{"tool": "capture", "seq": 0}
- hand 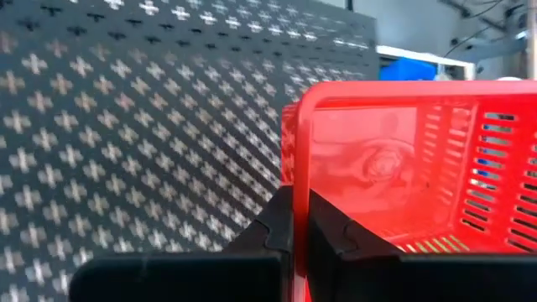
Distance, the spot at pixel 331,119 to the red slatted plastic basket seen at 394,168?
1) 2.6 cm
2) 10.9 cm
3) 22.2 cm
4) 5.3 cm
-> 4
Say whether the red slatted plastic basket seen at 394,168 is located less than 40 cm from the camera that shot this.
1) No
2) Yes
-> 2
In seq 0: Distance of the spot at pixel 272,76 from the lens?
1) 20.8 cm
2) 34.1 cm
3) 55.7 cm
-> 2
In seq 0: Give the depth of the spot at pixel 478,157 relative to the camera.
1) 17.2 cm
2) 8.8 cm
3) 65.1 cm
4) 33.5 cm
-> 1
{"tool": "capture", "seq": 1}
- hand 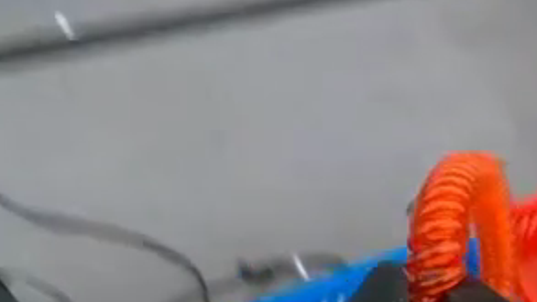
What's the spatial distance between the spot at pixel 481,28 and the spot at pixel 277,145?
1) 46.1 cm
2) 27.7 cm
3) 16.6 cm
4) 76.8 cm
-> 4
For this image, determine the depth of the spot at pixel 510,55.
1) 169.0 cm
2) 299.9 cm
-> 1
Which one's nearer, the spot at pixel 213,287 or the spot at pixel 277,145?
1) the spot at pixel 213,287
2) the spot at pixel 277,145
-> 1
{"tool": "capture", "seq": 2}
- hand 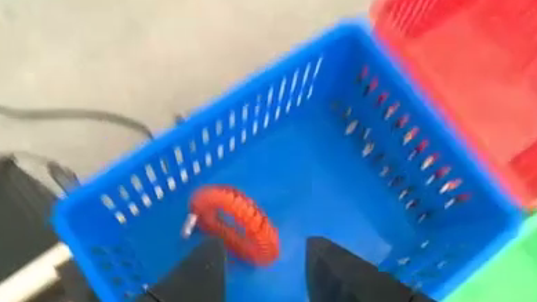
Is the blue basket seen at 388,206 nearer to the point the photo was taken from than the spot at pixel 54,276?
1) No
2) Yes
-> 2
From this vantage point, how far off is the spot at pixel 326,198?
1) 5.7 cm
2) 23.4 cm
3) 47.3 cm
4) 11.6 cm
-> 2
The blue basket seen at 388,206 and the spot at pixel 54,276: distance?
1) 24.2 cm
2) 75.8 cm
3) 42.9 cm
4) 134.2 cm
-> 1
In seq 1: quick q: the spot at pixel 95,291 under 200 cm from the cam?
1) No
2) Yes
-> 2
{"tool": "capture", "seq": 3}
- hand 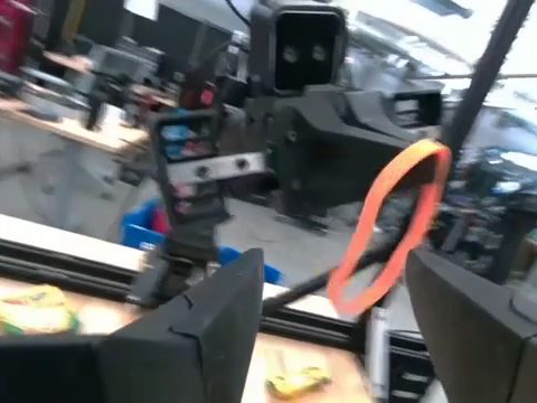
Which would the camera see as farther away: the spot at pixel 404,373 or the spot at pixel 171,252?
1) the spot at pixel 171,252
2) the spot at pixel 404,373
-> 2
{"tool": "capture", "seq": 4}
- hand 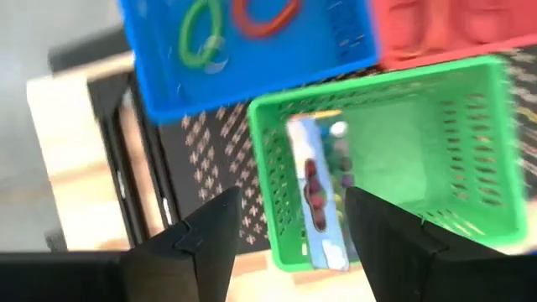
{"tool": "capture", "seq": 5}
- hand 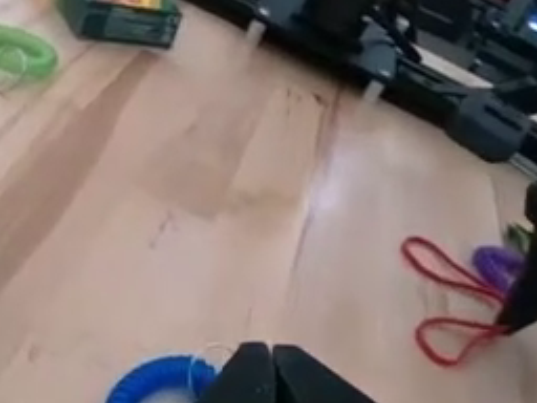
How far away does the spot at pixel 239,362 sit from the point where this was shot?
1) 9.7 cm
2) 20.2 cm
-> 1
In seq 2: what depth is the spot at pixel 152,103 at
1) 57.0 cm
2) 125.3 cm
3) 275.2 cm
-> 2
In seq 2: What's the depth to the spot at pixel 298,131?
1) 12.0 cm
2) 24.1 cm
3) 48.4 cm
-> 2
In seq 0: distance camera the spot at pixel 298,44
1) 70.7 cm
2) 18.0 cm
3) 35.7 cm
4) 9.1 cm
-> 3
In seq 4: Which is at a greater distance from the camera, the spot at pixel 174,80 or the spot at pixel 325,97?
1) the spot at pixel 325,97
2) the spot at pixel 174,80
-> 2
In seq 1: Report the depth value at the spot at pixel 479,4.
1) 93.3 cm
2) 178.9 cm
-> 2
